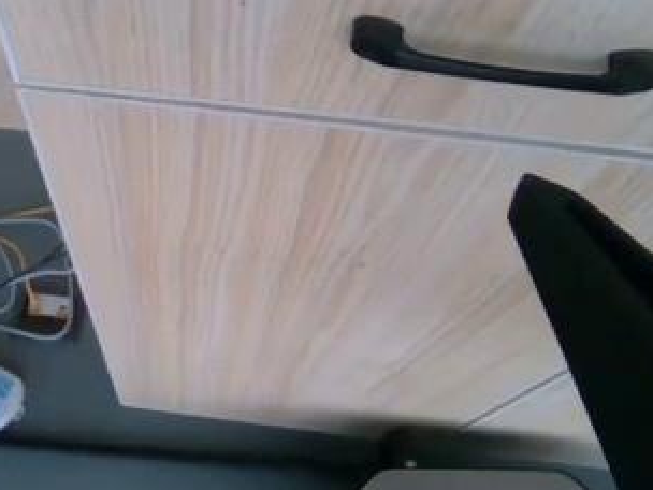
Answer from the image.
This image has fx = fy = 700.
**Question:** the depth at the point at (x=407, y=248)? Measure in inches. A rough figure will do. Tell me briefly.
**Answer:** Roughly 20 inches.

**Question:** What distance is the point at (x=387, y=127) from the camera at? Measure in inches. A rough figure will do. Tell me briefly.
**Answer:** Estimated at 15 inches.

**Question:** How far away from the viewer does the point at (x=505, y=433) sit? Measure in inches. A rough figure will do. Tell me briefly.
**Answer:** The camera is 42 inches from the point at (x=505, y=433).

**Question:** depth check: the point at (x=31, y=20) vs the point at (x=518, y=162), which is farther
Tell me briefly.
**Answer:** It's the point at (x=518, y=162).

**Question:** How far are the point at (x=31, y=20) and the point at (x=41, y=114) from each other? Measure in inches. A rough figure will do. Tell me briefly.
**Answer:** Roughly 3 inches.

